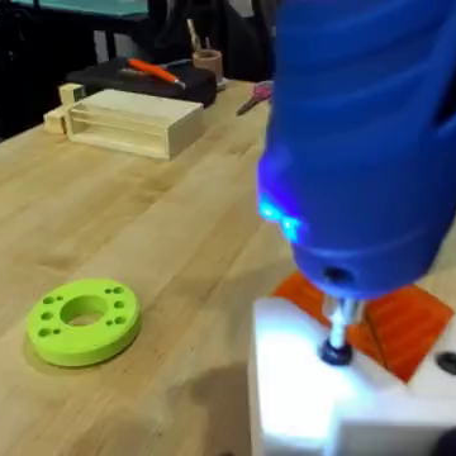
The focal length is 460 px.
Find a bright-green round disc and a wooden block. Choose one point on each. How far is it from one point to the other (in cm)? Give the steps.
Bright-green round disc: at (85, 316), depth: about 39.6 cm
Wooden block: at (147, 126), depth: about 66.9 cm
Difference in the image plane: about 22.6 cm
Depth difference = 66.9 - 39.6 = 27.3 cm
Straight-line distance = sqrt(difference in the image plane^2 + depth difference^2) = sqrt(22.6^2 + 27.3^2) = 35.4 cm
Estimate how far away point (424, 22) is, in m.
0.09
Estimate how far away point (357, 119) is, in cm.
9.9
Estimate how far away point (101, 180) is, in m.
0.61
